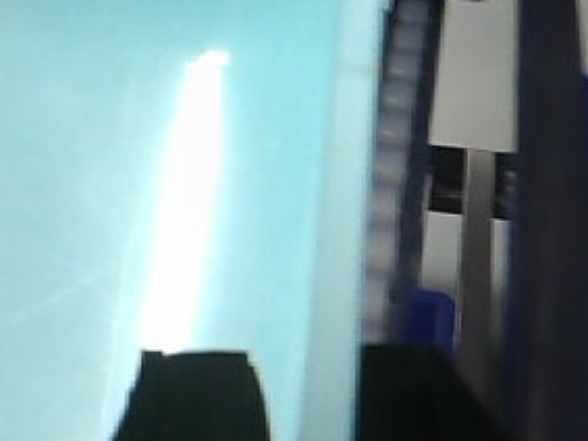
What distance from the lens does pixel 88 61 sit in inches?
8.56

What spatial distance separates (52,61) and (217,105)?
0.036 meters

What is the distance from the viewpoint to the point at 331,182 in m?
0.112

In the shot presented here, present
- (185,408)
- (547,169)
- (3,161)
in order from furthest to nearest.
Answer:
(547,169)
(3,161)
(185,408)

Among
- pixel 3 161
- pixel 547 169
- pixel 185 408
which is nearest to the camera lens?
pixel 185 408

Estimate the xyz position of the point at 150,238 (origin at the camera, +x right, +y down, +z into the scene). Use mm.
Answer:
(-30, 4, 218)

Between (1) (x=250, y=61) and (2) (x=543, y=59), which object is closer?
(1) (x=250, y=61)

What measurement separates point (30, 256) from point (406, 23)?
20.82 inches

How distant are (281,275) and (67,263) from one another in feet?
0.148

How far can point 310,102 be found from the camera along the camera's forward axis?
0.221 m

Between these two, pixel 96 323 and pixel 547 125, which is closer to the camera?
pixel 96 323

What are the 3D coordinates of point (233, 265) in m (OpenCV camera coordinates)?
(-0.013, 0.009, 0.216)

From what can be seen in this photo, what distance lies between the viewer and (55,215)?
21.7 cm

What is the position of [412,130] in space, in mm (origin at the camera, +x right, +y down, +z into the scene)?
(73, -55, 627)

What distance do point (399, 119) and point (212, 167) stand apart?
42.7 centimetres

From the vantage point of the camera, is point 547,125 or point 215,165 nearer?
point 215,165

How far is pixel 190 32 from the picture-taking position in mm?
220

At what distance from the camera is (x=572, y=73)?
24.71 inches

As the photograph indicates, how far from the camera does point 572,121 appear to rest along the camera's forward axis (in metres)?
0.596

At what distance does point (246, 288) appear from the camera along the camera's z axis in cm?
21.4

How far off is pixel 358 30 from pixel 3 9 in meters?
0.124

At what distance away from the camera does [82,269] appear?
217mm

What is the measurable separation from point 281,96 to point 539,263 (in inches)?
12.14
